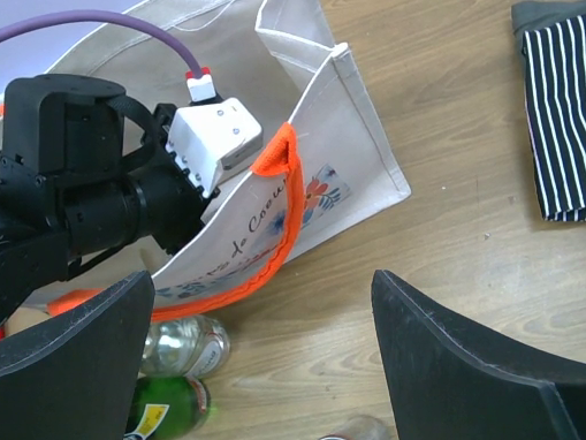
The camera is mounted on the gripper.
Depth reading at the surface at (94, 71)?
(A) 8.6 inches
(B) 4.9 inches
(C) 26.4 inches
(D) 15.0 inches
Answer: (D)
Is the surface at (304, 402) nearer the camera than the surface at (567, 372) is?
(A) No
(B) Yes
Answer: (A)
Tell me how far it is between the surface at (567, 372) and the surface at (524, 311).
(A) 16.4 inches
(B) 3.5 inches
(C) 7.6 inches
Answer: (A)
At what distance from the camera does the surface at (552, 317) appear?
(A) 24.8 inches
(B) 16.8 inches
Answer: (B)
